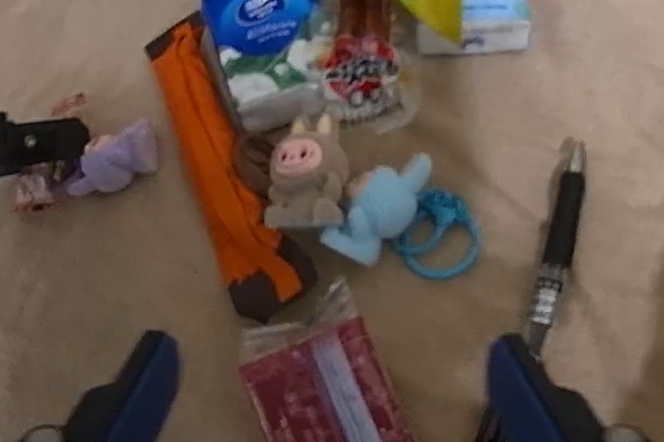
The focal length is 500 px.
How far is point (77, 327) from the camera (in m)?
0.20
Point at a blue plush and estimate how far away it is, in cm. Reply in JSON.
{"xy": [382, 206], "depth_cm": 17.3}
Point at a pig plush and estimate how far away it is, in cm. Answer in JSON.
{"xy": [297, 199], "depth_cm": 17.9}
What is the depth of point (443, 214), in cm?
18.3
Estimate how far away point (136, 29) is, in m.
0.25
